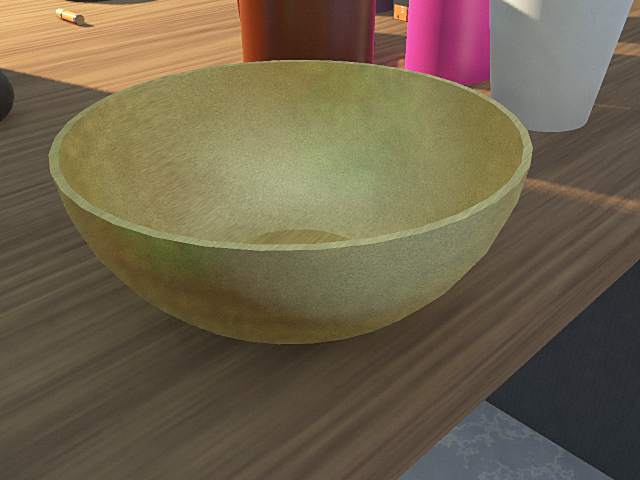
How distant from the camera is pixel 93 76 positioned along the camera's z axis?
523mm

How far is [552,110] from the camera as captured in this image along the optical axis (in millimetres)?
410

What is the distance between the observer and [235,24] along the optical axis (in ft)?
2.190

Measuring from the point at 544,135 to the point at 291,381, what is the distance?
0.268 m

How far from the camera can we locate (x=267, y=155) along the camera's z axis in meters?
0.324

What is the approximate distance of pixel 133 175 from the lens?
0.282 metres

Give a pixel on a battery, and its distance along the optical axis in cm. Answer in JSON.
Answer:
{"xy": [70, 16], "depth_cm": 66.6}

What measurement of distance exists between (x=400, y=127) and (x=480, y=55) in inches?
8.59

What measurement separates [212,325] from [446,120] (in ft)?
0.489

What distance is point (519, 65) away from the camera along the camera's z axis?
402 millimetres

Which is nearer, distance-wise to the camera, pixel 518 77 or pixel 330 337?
pixel 330 337

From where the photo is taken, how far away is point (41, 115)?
44.9 cm

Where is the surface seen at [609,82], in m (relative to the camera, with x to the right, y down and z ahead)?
(0.224, -0.122, 0.504)

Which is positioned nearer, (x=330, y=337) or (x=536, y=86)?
(x=330, y=337)

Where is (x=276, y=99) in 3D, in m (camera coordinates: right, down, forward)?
(-0.022, -0.069, 0.322)

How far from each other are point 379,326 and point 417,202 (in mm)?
96

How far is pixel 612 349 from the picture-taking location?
1.161m

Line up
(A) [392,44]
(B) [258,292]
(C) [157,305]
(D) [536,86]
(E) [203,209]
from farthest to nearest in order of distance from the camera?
(A) [392,44] → (D) [536,86] → (E) [203,209] → (C) [157,305] → (B) [258,292]
